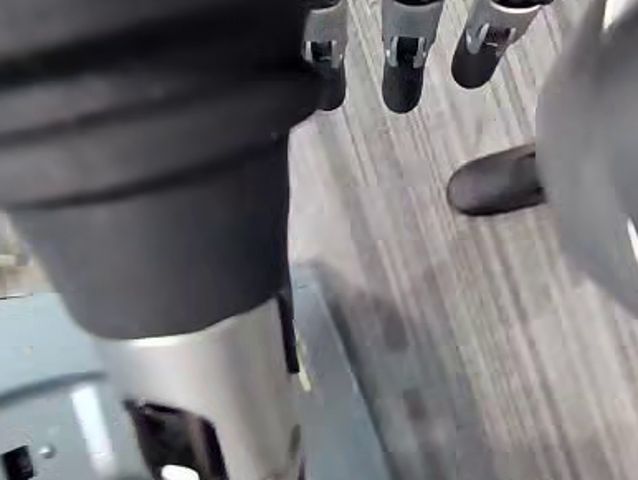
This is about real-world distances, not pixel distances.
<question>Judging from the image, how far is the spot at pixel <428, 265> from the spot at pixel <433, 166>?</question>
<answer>12.0 cm.</answer>
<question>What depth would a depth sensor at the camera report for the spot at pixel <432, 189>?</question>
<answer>59.9 cm.</answer>
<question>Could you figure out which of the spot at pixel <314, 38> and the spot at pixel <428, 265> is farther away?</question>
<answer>The spot at pixel <428, 265>.</answer>
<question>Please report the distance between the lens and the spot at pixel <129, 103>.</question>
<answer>4.7 cm.</answer>
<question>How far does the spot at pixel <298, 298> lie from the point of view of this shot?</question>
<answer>51.9 cm.</answer>
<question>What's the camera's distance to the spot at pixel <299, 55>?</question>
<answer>5.8 cm.</answer>
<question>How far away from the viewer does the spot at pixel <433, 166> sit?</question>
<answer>59.6 cm.</answer>
